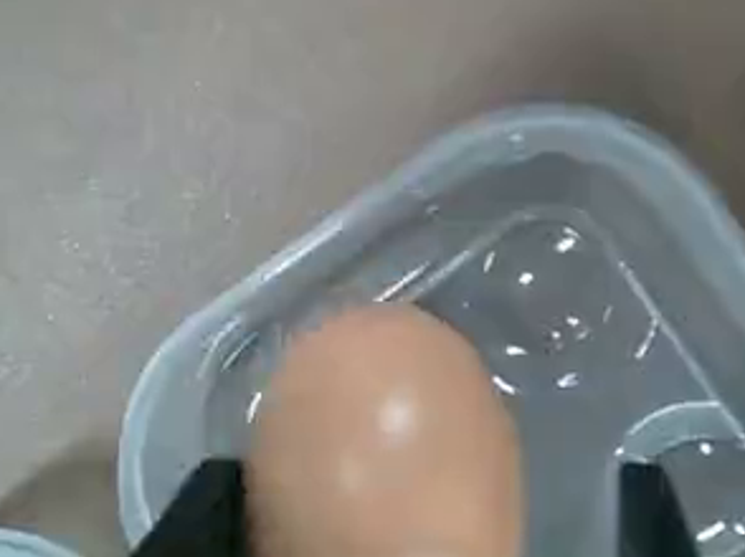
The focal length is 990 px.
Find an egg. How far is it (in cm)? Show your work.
Location: (386, 484)
Edges: (248, 504), (521, 486)
Size in the image = sqrt((521 - 248)^2 + (504 - 486)^2) = 274 px
Actual size ≈ 3.9 cm
Distance = focal length * actual size / size in the image = 990 * 3.9 / 274 = 14.1 cm
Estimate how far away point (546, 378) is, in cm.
17.1
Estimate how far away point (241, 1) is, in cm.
17.3
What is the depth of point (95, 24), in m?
0.173
